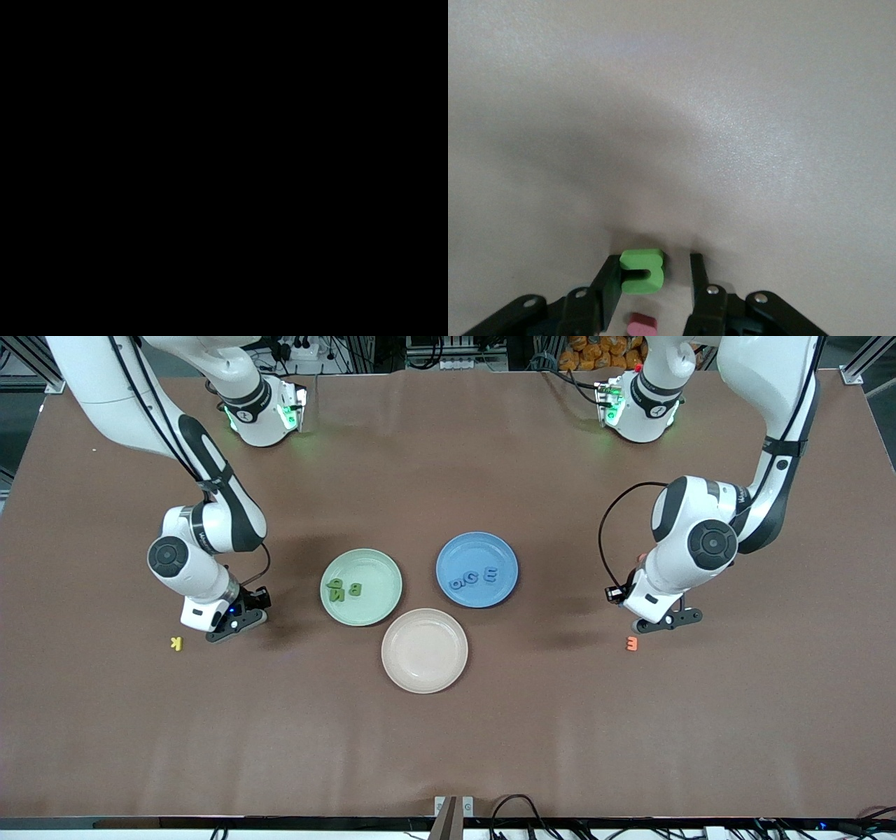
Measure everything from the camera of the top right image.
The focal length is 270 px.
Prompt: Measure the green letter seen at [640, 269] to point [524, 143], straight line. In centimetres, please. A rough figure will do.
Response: 10 cm

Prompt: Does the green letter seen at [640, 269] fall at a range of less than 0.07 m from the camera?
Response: no

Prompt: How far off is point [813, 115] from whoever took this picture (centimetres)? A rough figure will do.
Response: 15 cm

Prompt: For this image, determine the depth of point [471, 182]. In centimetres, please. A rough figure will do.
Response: 15 cm

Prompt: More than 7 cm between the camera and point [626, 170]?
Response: yes

